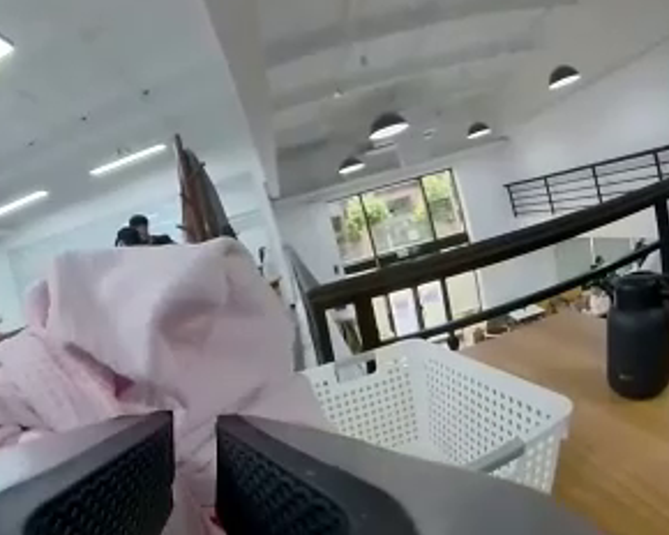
- Is pixel <444, 123> out past 30 ft from the camera?
= Nope
- Straight-line distance, pixel <289, 181> to pixel <77, 229>, in feet? Roughly is fine. Leave out the unit.
= 14
- Find the white basket. Give the pixel, then the depth in feet. (Use missing if it's out of view.)
= <448, 411>, 2 ft
